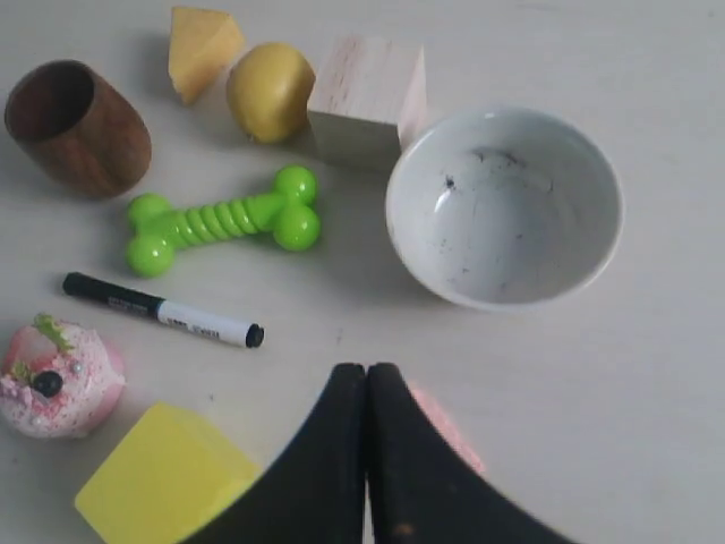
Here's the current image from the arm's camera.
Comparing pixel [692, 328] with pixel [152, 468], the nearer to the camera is pixel [152, 468].
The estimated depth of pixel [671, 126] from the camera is 37cm.
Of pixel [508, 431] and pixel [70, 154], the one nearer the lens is pixel [508, 431].
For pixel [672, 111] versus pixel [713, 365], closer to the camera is pixel [713, 365].
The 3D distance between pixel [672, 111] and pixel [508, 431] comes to 24cm.
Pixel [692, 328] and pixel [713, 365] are 2cm apart.
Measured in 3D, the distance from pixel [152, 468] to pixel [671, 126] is 37cm.
